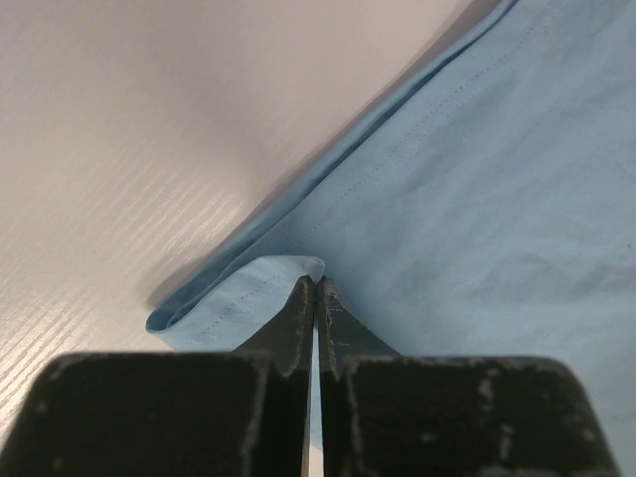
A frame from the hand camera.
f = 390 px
what's the gap in depth from the surface at (149, 70) to the blue cloth near (477, 199)
Measure in centimetres. 5cm.
Find the distance between the surface at (415, 16) and the camera. Measure in centimetres. 15cm.
How far is the surface at (260, 42) from me, looking through this camera? Measure in centimetres. 15cm.
camera distance: the surface at (101, 244) less than the surface at (604, 155)? Yep.
Report the depth value at the surface at (496, 230). Measure in centimetres. 20cm.
Tell me how far into the scene the surface at (355, 281) sits, measured from the camera. Measure in centimetres. 20cm.
